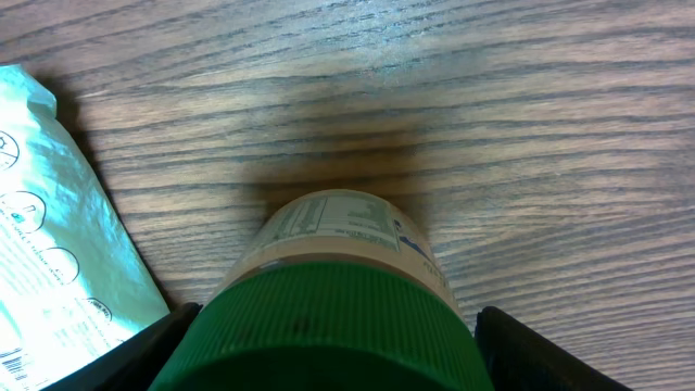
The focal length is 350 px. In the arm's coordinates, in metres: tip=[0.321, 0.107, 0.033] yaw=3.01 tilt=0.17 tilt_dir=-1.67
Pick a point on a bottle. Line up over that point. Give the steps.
Bottle: pixel (338, 232)
Where the gripper would land: (345, 258)
Offset right in the image ≈ -0.001 m
Offset up in the image ≈ 0.027 m
Image right, in the arm's axes = (cos(yaw), sin(yaw)) = (cos(3.01), sin(3.01)) = (-0.991, 0.131)
Image up, in the arm's axes = (-sin(yaw), cos(yaw)) = (-0.131, -0.991)
Move = offset right × image right + offset up × image up = -0.001 × (-0.991, 0.131) + 0.027 × (-0.131, -0.991) = (-0.003, -0.027) m
New position = tip + move = (0.321, 0.107) + (-0.003, -0.027) = (0.318, 0.080) m
Length of the move = √((-0.003)² + (-0.027)²) = 0.027 m
Lined up before moving (within 0.02 m)? 0.027 ≥ 0.02, so no
